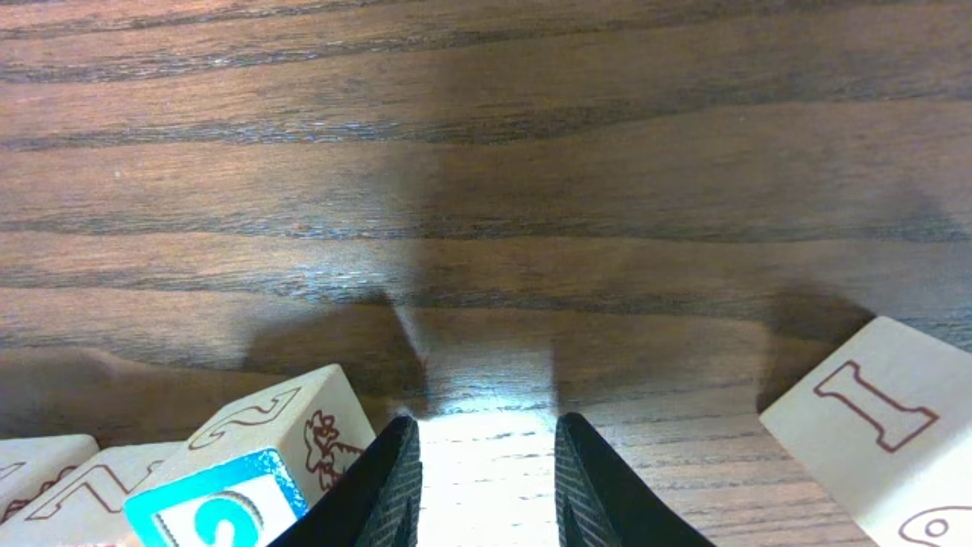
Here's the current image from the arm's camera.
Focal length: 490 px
Prompt: How far is the pale block at x=38, y=461 from the end of the gripper fingers?
Response: 92 mm.

Prompt: I need to center on the numbered block at x=872, y=418. Shift left or right?
Response: Right.

Prompt: If I'm looking through this camera, how far away is the numbered block at x=872, y=418?
Response: 79 mm.

